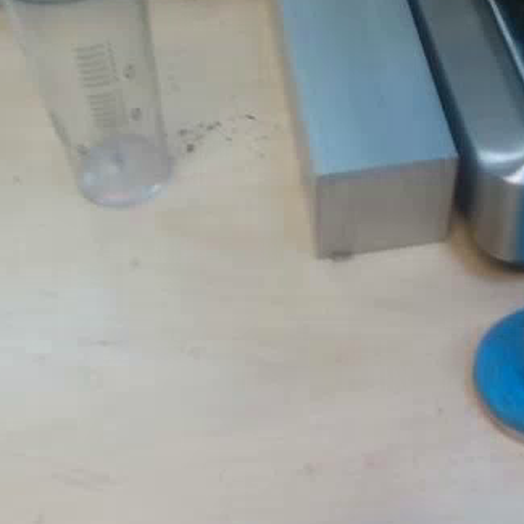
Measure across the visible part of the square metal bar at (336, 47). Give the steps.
True size ≈ 5.1 cm
Edges: (282, 57), (416, 33)
Size in pixels = √((416 − 282)² + (57 − 33)²) = 136 px
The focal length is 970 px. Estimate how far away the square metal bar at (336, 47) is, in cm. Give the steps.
Distance = focal length × true size ÷ size in pixels = 970 × 5.1 ÷ 136 = 36.4 cm
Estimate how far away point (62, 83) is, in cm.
34.4
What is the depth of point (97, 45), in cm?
32.9
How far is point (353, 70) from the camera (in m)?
0.368
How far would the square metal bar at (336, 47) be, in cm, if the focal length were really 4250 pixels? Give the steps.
Distance = focal length × true size ÷ size in pixels = 4250 × 5.1 ÷ 136 = 159.4 cm
